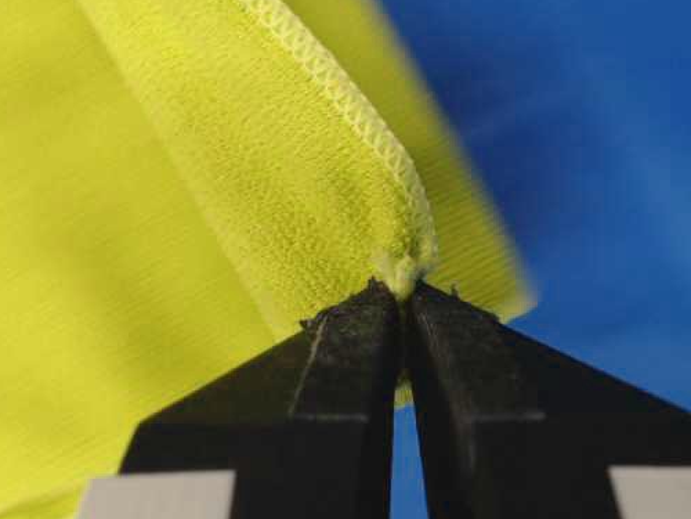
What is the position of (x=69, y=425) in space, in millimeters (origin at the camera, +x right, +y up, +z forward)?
(-68, -41, 224)

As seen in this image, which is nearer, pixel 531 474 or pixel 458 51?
pixel 531 474

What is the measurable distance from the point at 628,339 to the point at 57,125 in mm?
163

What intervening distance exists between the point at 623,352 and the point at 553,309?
0.023m

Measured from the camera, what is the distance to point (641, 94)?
25.7 centimetres

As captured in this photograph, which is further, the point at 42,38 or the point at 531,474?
the point at 42,38

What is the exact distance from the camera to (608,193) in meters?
0.254

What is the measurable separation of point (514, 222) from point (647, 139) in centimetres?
4.7

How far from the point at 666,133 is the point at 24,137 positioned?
0.578 ft

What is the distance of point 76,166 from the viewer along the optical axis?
0.758ft

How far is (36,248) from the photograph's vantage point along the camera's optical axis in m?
0.229

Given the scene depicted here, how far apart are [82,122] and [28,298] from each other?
46 mm

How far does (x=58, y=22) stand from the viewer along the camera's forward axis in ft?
0.769

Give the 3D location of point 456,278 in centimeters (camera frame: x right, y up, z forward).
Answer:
(2.9, -0.5, 23.7)

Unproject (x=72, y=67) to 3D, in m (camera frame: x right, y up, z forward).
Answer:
(-0.070, 0.049, 0.233)

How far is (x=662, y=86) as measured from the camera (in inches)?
10.16

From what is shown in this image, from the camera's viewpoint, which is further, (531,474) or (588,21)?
(588,21)

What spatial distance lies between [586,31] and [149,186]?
13.1 cm

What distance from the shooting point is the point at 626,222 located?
253 millimetres

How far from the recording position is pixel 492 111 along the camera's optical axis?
0.253 m

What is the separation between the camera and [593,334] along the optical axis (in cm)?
24.7
